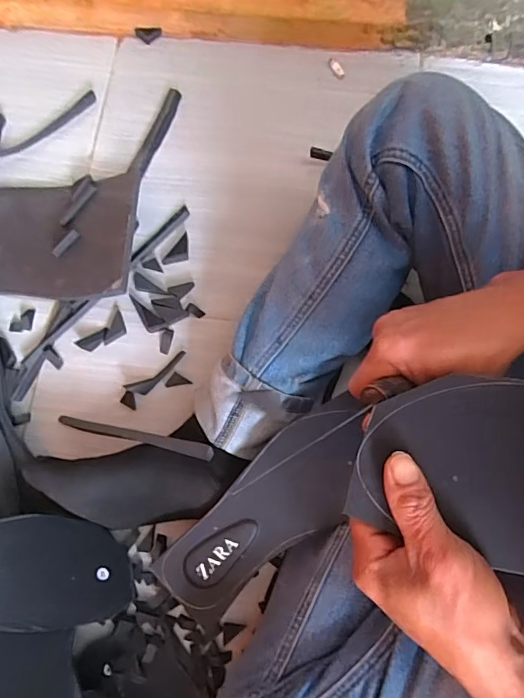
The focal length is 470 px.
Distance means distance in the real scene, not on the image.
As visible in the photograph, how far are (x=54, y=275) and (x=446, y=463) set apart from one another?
18.89 inches

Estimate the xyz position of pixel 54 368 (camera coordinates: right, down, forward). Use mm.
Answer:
(-230, 28, 543)

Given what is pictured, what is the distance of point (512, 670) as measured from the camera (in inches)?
7.88

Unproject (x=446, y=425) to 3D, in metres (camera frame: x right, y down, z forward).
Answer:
(0.104, 0.045, 0.254)

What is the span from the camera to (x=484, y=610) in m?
0.206

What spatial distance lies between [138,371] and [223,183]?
0.259 meters

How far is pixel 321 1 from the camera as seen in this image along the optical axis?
0.652 m

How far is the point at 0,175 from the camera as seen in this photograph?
0.629m

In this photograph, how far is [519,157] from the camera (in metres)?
0.400

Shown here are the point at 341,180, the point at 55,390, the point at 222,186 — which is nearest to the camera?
the point at 341,180

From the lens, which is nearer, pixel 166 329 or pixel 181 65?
pixel 166 329

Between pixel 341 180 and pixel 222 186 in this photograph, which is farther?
pixel 222 186

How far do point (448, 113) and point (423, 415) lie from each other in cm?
26.5

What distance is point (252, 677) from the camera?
34.5 cm

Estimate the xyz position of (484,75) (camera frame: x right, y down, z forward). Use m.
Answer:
(0.292, -0.345, 0.658)

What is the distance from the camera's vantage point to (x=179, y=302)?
56.4 cm

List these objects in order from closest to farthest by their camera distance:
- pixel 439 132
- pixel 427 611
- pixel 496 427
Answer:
pixel 427 611 < pixel 496 427 < pixel 439 132

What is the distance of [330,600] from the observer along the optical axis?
0.361 m

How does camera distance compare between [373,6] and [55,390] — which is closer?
[55,390]

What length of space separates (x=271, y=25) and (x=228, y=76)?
80 millimetres

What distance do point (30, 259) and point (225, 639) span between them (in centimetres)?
46.9

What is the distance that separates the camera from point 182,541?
1.383 feet

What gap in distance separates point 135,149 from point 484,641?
0.636 meters
